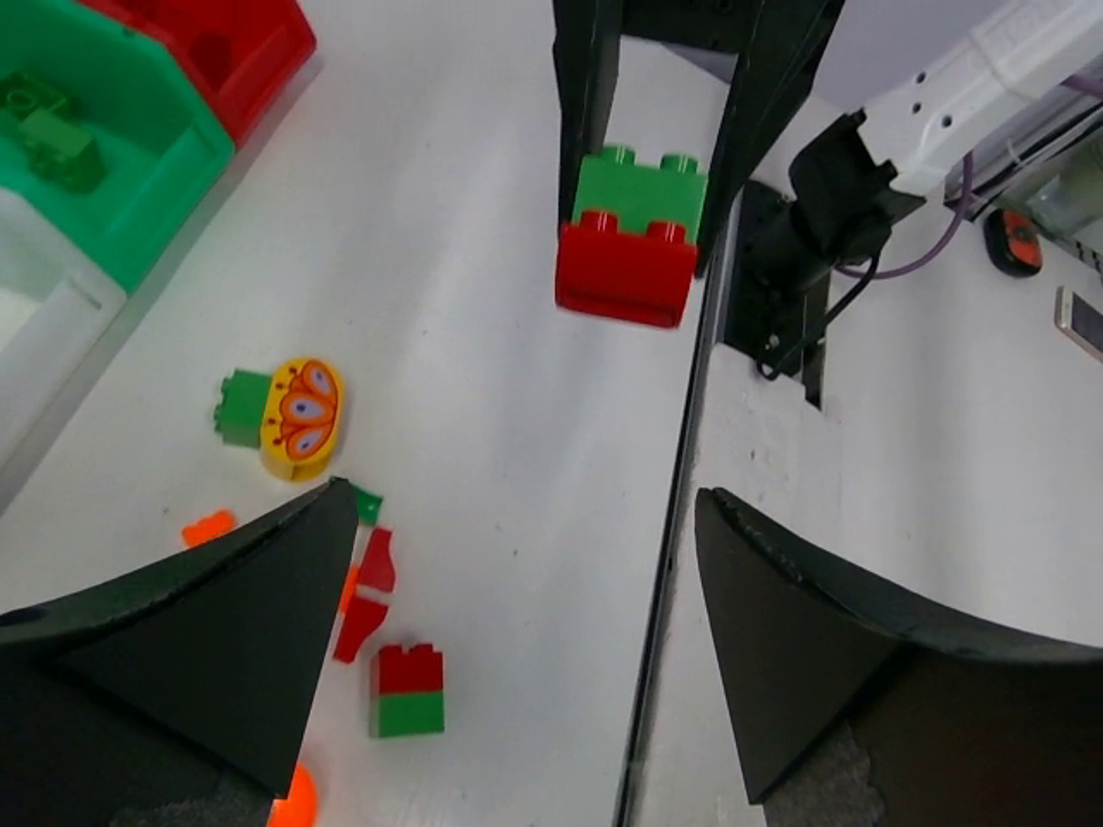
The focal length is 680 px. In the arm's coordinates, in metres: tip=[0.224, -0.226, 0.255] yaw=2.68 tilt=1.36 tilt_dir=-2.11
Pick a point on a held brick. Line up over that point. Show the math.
Held brick: pixel (631, 243)
Going straight down, the gripper lands at: (371, 645)
Gap right in the image ≈ 0.015 m
Gap up in the image ≈ 0.055 m
Image right, in the arm's axes = (cos(yaw), sin(yaw)) = (cos(2.68), sin(2.68)) = (-0.895, 0.445)
Image up, in the arm's axes = (-sin(yaw), cos(yaw)) = (-0.445, -0.895)
Move = gap right · image right + gap up · image up = 0.015 · (-0.895, 0.445) + 0.055 · (-0.445, -0.895) = (-0.038, -0.043) m
New position = tip + move = (0.224, -0.226) + (-0.038, -0.043) = (0.186, -0.269) m
Distance to move = √((-0.038)² + (-0.043)²) = 0.057 m
Lined up to begin with (within 0.02 m)? 0.057 ≥ 0.02, so no
